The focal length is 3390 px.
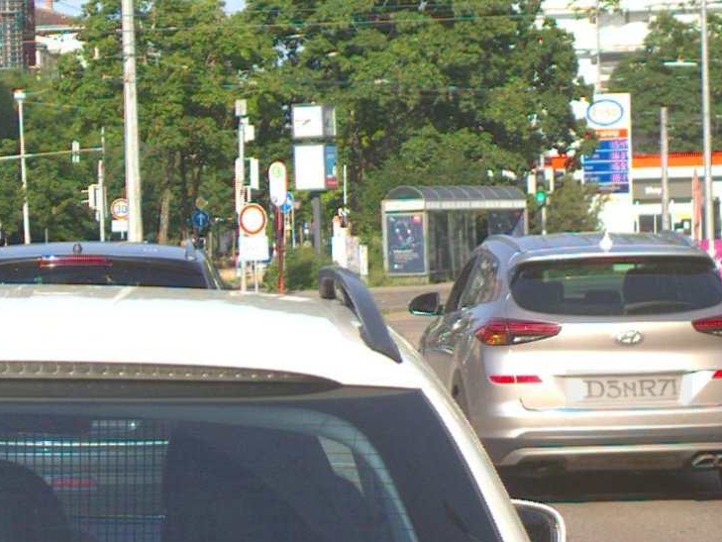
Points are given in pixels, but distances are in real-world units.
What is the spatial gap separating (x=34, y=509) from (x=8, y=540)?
0.54 feet

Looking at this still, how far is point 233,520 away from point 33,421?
0.37 meters

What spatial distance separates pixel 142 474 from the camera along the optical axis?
386 cm

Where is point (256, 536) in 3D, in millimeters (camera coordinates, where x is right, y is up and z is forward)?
(-115, -289, 3717)

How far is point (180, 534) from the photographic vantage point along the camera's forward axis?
11.8 ft

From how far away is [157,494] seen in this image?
3559mm

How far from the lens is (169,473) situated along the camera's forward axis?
12.6ft

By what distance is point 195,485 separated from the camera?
152 inches

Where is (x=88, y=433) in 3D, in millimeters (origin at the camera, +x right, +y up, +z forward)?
(-311, -184, 3866)

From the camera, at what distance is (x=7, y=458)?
3836 mm

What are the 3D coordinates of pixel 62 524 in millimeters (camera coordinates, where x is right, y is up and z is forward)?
(-338, -287, 3838)

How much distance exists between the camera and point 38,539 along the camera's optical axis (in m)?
3.79

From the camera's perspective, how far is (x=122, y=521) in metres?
3.69

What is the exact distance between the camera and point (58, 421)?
391 centimetres
